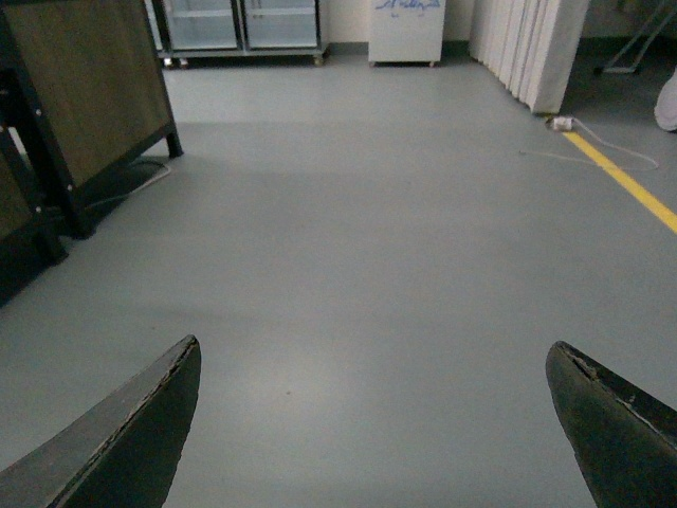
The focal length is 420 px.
nearer of the point at x=66, y=169 and the point at x=84, y=446 = point at x=84, y=446
the point at x=654, y=442 camera range (mm) = 70
depth of the point at x=49, y=164 (mm) = 1074
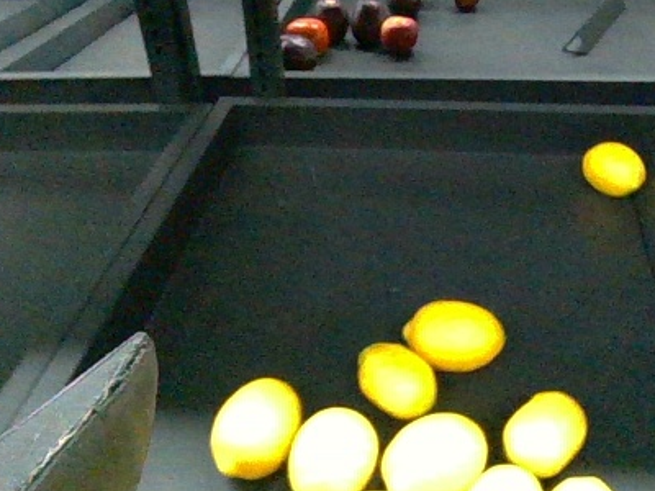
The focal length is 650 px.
nearer of the point at x=115, y=454 and the lemon at x=614, y=166 = point at x=115, y=454
the point at x=593, y=324 camera range (mm) = 648
depth of the point at x=189, y=279 (mm) = 753
